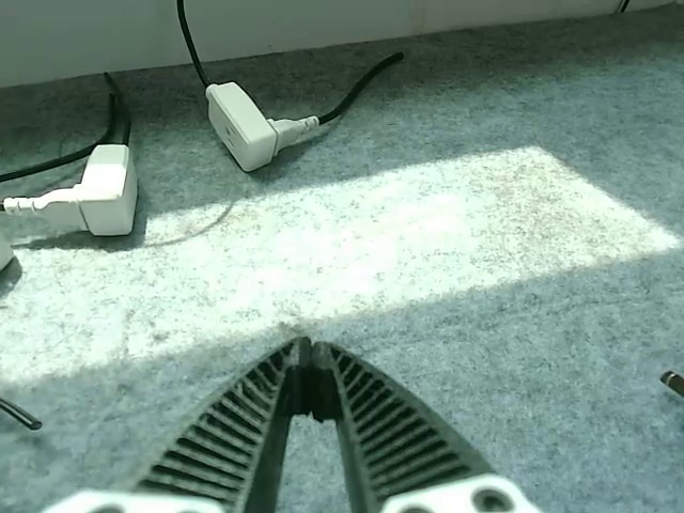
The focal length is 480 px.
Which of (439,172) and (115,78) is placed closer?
(439,172)

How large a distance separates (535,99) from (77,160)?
0.322 m

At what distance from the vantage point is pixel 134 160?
0.313m

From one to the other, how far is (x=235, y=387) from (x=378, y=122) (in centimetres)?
26.8

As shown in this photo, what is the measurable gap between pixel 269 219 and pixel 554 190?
17.0 centimetres

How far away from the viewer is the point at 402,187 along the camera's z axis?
292 mm

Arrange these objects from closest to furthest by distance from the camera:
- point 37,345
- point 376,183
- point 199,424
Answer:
point 199,424, point 37,345, point 376,183

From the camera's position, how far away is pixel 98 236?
26.6 cm

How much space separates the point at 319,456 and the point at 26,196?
0.239 meters

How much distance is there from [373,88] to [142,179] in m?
0.183

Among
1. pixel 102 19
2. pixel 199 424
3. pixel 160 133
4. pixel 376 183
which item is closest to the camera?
pixel 199 424

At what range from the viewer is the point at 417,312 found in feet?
0.756

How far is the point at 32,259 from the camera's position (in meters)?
0.256

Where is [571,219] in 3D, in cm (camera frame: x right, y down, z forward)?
(12.3, -2.2, 27.3)

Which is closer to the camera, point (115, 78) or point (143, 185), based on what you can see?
point (143, 185)

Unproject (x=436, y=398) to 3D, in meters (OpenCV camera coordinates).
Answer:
(0.035, 0.059, 0.202)

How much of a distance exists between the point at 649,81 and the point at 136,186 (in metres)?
0.383

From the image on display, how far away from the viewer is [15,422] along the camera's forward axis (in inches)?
7.69

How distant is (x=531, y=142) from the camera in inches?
12.72

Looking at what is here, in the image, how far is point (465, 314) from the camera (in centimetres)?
22.9

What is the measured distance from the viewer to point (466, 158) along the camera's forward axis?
312 mm

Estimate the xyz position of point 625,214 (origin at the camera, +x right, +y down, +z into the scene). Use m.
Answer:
(0.156, -0.025, 0.276)
